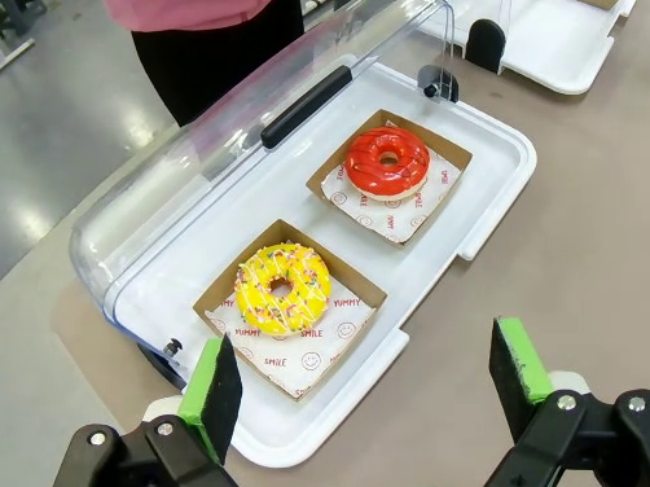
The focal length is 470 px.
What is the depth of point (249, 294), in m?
0.43
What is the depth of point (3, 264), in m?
1.50
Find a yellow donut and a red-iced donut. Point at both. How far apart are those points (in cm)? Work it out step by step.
Yellow donut: at (291, 264), depth ≈ 44.4 cm
Red-iced donut: at (386, 161), depth ≈ 51.9 cm
Difference across the image ≈ 14.2 cm
Depth difference = 51.9 − 44.4 = 7.5 cm
Total distance = √(difference across the image² + depth difference²) = √(14.2² + 7.5²) = 16.1 cm
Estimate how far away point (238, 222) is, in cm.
51.6
